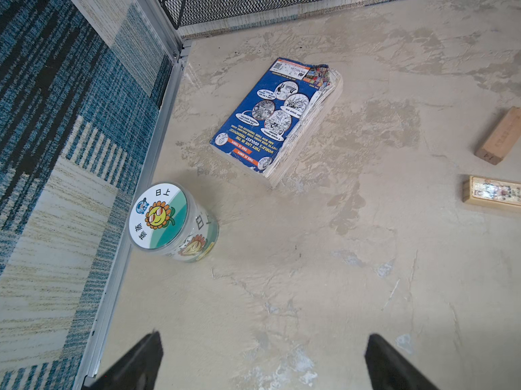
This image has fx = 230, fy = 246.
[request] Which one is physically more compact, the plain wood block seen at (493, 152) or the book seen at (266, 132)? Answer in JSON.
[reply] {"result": "plain wood block"}
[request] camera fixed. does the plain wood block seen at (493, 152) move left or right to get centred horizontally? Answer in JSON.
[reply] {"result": "left"}
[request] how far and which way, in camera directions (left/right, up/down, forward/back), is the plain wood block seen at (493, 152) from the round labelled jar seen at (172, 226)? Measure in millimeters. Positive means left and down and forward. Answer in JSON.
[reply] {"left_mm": -382, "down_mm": -81, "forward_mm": 20}
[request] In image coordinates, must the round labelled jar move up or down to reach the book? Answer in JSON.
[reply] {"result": "up"}
